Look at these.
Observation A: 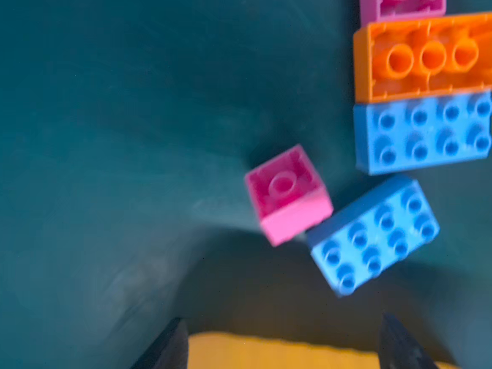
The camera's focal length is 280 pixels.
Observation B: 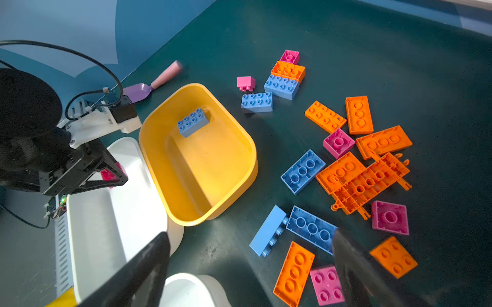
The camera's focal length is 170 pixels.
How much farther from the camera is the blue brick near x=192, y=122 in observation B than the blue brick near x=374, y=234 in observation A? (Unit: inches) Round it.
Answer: 9in.
